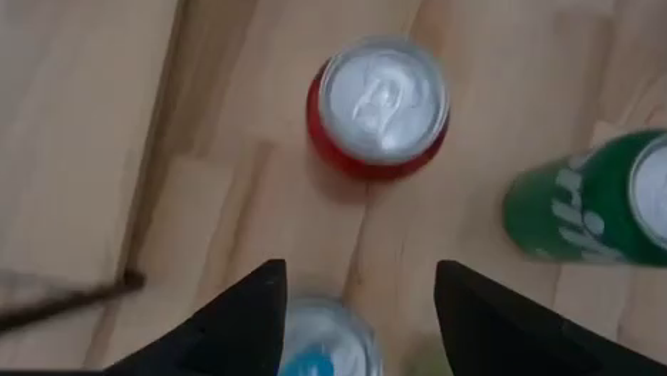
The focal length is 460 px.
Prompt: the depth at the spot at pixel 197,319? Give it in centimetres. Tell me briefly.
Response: Close to 7.3 cm.

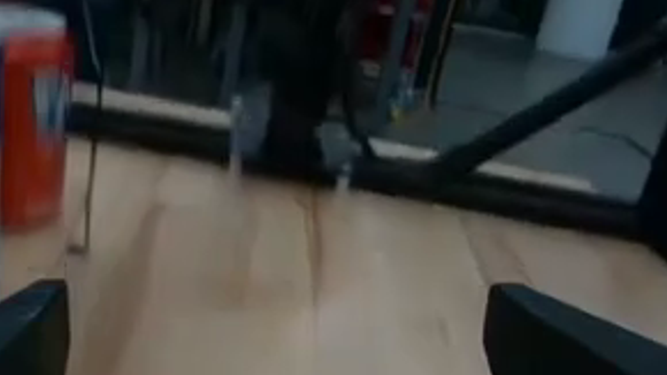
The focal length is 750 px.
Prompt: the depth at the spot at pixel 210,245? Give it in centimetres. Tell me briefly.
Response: Close to 56.6 cm.

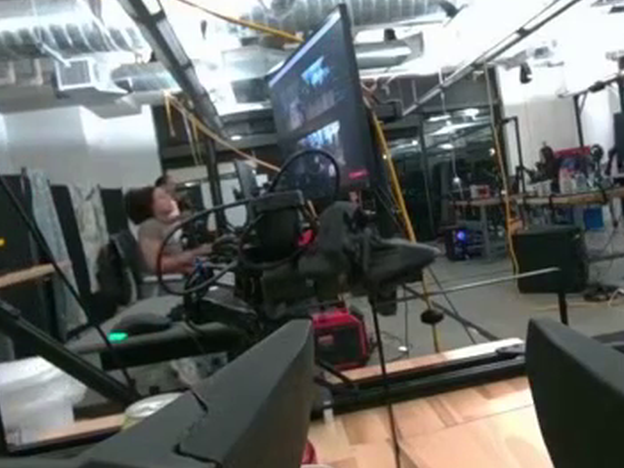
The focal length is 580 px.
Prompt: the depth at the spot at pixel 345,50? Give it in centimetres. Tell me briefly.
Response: Close to 115.2 cm.

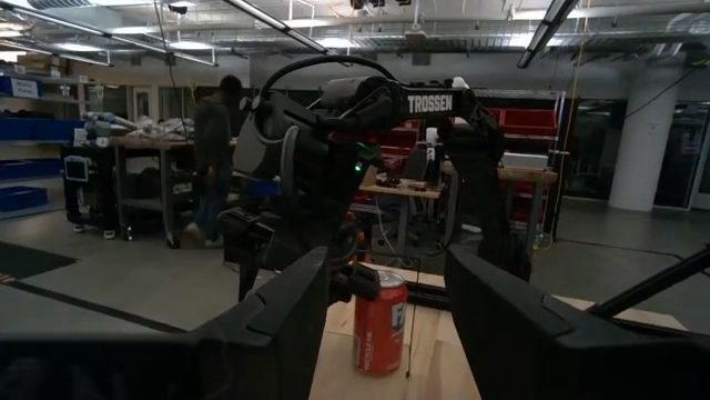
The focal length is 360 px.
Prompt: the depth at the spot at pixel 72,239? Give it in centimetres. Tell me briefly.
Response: Close to 343.0 cm.

